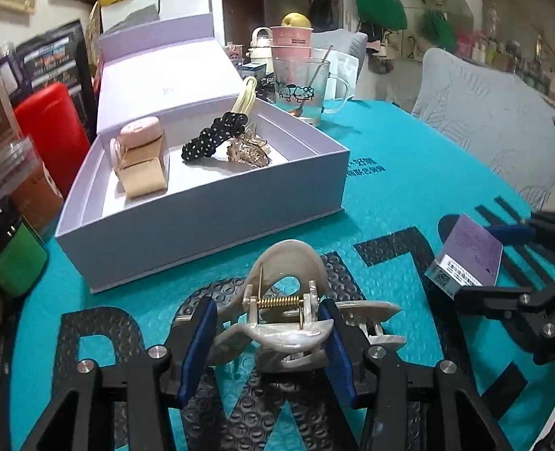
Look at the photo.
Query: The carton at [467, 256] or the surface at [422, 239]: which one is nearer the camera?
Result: carton at [467, 256]
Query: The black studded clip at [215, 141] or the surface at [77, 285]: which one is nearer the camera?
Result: surface at [77, 285]
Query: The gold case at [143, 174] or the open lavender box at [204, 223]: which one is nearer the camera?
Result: open lavender box
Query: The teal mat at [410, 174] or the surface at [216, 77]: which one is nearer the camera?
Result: teal mat at [410, 174]
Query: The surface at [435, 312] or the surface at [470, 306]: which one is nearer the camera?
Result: surface at [470, 306]
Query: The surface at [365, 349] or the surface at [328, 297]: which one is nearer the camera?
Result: surface at [365, 349]
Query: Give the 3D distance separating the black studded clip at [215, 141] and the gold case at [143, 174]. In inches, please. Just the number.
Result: 3.3
